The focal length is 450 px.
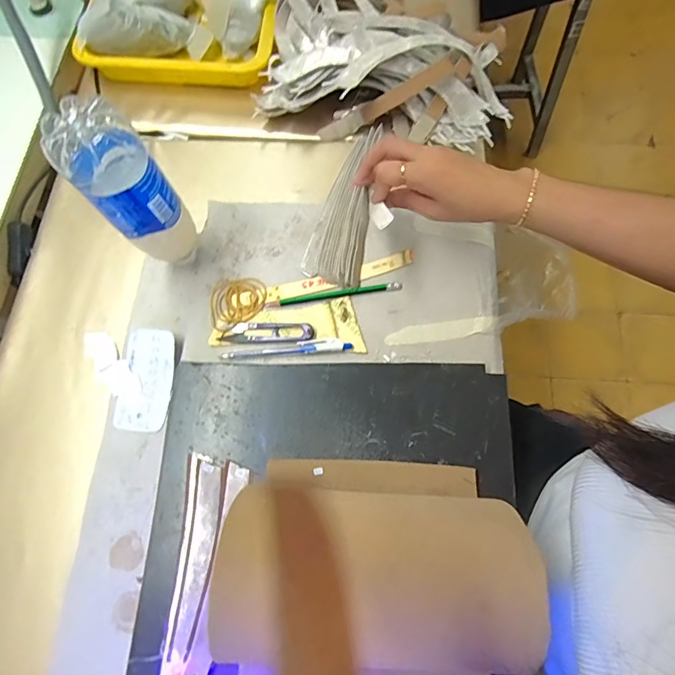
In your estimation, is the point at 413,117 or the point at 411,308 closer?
the point at 411,308

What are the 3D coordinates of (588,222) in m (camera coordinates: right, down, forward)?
(0.215, -0.099, 0.384)

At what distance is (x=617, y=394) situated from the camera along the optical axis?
3.957 feet

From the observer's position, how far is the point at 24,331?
1.586 ft

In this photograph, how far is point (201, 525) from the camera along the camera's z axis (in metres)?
0.371

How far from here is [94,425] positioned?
1.473ft

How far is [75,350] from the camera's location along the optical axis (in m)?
0.471

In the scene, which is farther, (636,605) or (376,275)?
(376,275)

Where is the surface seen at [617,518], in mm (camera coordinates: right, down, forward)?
(148, 96, 237)

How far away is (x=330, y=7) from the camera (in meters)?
0.560

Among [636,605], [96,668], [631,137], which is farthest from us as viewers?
[631,137]

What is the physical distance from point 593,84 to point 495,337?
143.1 centimetres

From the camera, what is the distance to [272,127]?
0.576 metres

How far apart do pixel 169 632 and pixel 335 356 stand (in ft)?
0.887

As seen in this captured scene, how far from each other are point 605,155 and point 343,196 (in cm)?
134.9

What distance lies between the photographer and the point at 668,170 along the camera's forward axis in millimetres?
1614

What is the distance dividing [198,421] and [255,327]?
11.8cm

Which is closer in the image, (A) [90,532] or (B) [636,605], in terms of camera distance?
(B) [636,605]

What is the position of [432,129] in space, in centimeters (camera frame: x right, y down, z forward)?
(11.6, -25.3, 54.4)

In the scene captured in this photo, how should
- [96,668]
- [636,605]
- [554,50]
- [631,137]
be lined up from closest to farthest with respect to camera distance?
[636,605] → [96,668] → [554,50] → [631,137]

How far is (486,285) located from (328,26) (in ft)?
1.185

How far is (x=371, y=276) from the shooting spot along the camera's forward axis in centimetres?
49.2

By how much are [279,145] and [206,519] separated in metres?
0.440
